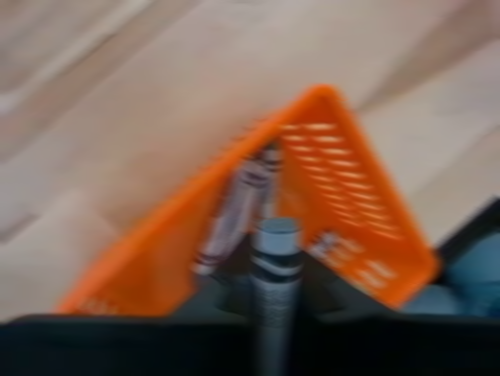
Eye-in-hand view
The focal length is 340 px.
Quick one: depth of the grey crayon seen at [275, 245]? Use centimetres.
7.0 cm.
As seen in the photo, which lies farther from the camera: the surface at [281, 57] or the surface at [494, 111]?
The surface at [494, 111].
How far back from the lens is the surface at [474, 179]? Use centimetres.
23.8 cm.
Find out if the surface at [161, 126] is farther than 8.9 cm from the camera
Yep.
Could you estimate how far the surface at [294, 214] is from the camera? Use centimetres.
19.7 cm.
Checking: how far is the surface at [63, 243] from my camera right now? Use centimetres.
16.4 cm.
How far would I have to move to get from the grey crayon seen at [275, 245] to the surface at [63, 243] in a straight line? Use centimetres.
13.8 cm.
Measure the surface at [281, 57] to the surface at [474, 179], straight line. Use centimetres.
16.4 cm.
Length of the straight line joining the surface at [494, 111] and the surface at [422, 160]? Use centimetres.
5.9 cm.
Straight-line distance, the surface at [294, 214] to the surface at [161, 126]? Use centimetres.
8.8 cm.
